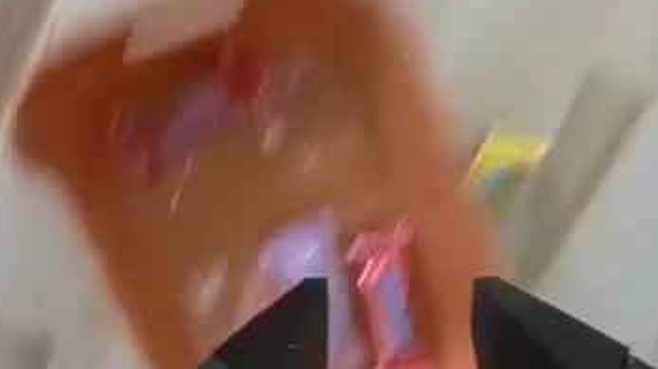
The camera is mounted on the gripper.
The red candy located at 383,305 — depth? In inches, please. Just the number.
9.2
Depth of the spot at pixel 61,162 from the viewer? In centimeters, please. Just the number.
20.8
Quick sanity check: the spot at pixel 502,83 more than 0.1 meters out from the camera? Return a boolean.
true
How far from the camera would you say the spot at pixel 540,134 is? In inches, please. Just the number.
9.4
